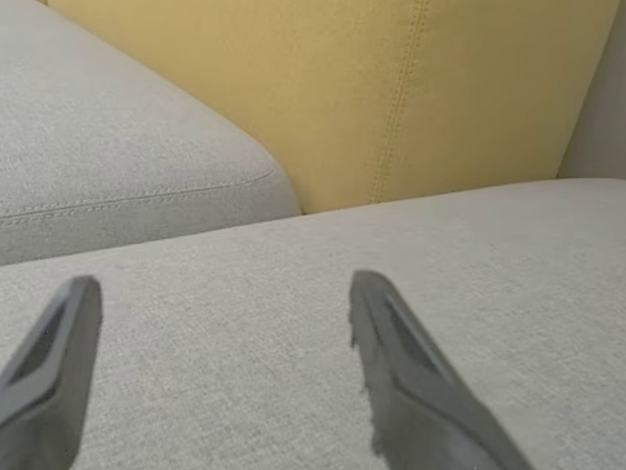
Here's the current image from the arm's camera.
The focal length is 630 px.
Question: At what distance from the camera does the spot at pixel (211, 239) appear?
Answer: ~39.6 cm

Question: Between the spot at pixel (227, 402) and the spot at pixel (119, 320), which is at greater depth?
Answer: the spot at pixel (119, 320)

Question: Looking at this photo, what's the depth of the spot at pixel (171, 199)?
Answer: ~53.2 cm

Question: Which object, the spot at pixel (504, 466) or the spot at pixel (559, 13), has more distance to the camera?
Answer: the spot at pixel (559, 13)

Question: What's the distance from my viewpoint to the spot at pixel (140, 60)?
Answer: ~97.9 cm

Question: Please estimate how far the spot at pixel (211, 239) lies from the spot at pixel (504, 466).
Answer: ~33.7 cm

